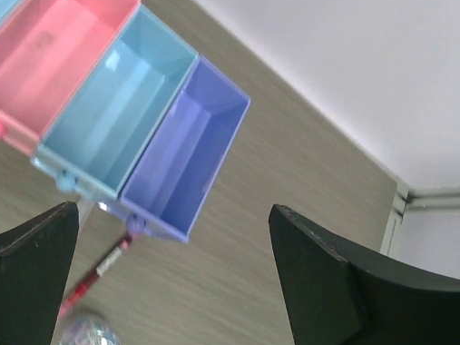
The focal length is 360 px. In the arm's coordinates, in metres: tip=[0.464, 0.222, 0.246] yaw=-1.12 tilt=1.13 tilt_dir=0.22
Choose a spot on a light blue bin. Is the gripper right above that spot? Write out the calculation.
Light blue bin: at (91, 150)
Where the gripper would land: (73, 226)
Error right in the picture: about 0.011 m
Error up in the picture: about 0.077 m
Picture right, in the arm's axes = (cos(yaw), sin(yaw)) = (cos(-1.12), sin(-1.12)) = (0.436, -0.900)
Picture up, in the arm's axes = (-sin(yaw), cos(yaw)) = (0.900, 0.436)
Move = error right * picture right + error up * picture up = 0.011 * (0.436, -0.900) + 0.077 * (0.900, 0.436) = (0.074, 0.024) m
Goal = tip + move = (0.464, 0.222) + (0.074, 0.024) = (0.538, 0.246) m
Distance to move = sqrt(0.074^2 + 0.024^2) = 0.078 m
Lined up (within 0.02 m)? 0.078 >= 0.02, so no
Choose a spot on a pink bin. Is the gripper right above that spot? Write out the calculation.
Pink bin: at (14, 86)
Where the gripper would land: (73, 226)
Error right in the picture: about -0.065 m
Error up in the picture: about 0.129 m
Picture right, in the arm's axes = (cos(yaw), sin(yaw)) = (cos(-1.12), sin(-1.12)) = (0.436, -0.900)
Picture up, in the arm's axes = (-sin(yaw), cos(yaw)) = (0.900, 0.436)
Move = error right * picture right + error up * picture up = -0.065 * (0.436, -0.900) + 0.129 * (0.900, 0.436) = (0.088, 0.115) m
Goal = tip + move = (0.464, 0.222) + (0.088, 0.115) = (0.552, 0.337) m
Distance to move = sqrt(0.088^2 + 0.115^2) = 0.145 m
Lined up (within 0.02 m)? 0.145 >= 0.02, so no
